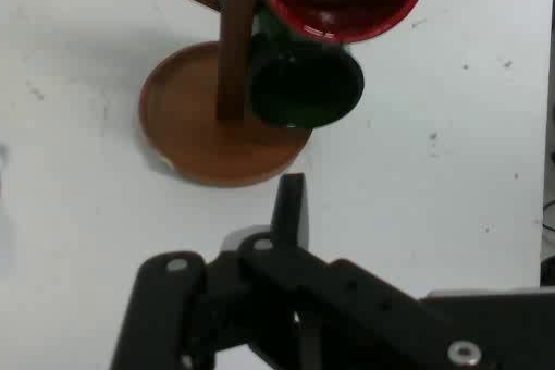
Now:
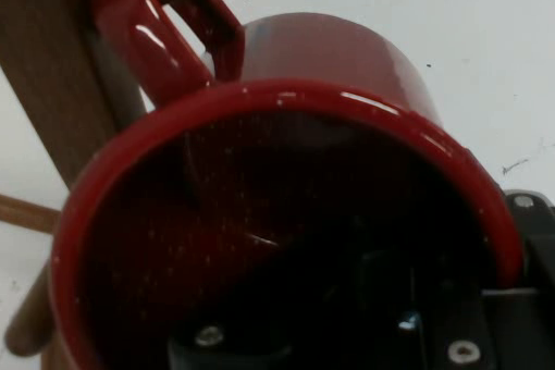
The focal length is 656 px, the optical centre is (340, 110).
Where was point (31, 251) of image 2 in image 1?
[105, 75]
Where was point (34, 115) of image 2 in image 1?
out of view
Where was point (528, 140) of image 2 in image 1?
[423, 12]
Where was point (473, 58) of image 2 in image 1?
out of view
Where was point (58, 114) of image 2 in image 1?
out of view
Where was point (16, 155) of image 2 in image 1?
[79, 19]
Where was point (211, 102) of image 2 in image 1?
out of view
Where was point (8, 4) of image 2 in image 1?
out of view
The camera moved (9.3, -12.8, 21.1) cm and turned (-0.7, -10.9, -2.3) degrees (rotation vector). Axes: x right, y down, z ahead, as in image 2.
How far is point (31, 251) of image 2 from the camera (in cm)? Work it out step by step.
In image 1: (105, 75)
Lens distortion: small
Without the rotation = (105, 75) rotated by (0.7, 10.9, 2.3) degrees = (240, 62)
Disparity in x = 240 − 31 = 209 px
Pixels from centre = 240 − 340 = -100 px
Depth = (focal length × move right − pixels from centre × move ahead) / disparity = (656 × 9.3 − (-100) × 21.1) / 209 = (6100.8 − (-2110)) / 209 = 8210.8 / 209 = 39.3 cm
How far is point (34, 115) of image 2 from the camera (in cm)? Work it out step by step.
In image 1: out of view, so can't triangulate
Estimated depth ≈ 17.1 cm
